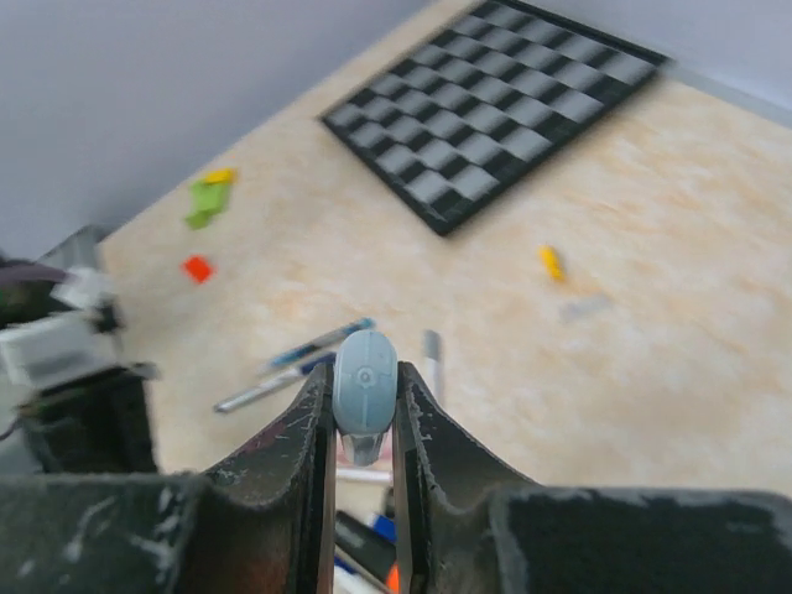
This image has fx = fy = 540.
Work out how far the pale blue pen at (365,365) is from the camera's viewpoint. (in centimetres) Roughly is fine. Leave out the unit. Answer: 11
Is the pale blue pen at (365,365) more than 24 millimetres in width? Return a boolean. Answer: False
